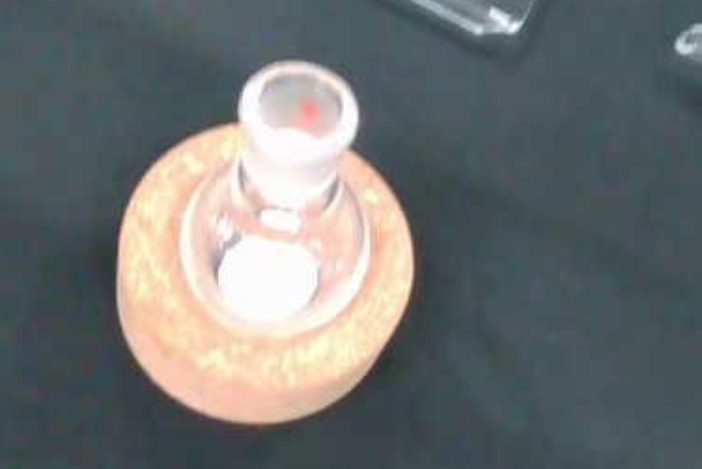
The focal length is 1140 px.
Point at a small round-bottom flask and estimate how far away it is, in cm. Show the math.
Position in the image: (266, 243)
Edge pixels: (147, 371), (373, 169)
Apparent span = √((373 - 147)² + (371 - 169)²) = 303 px
Actual span ≈ 8.3 cm
Depth = focal length · actual span / apparent span = 1140 · 8.3 / 303 = 31.2 cm
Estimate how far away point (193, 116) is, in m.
0.352
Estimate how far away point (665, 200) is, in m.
0.393
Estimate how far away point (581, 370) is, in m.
0.356
